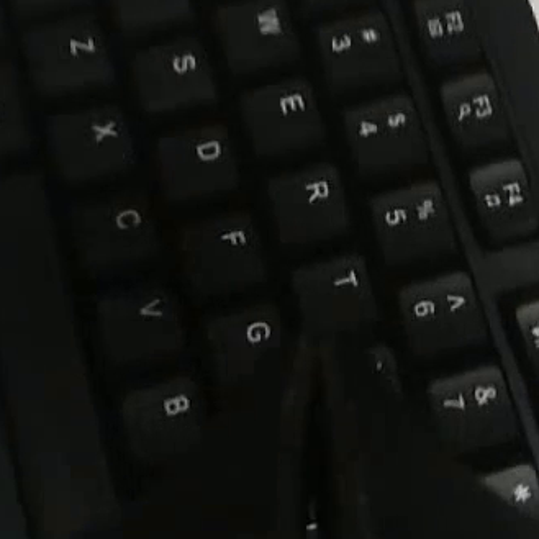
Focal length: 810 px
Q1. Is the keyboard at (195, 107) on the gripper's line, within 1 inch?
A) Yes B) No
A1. B

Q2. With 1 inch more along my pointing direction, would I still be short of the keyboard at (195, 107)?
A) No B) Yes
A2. B

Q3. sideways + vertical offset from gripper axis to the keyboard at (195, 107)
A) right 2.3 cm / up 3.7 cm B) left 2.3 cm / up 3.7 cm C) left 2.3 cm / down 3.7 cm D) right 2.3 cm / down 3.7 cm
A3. B

